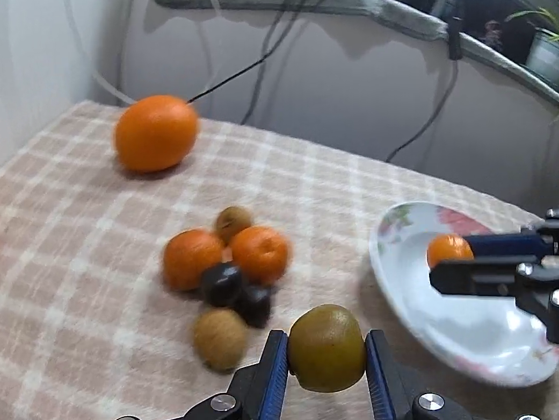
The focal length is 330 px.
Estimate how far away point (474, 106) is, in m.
0.483
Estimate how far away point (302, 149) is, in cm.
34.8
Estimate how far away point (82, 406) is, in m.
0.114
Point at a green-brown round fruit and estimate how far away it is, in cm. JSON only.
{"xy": [327, 347], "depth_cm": 11.3}
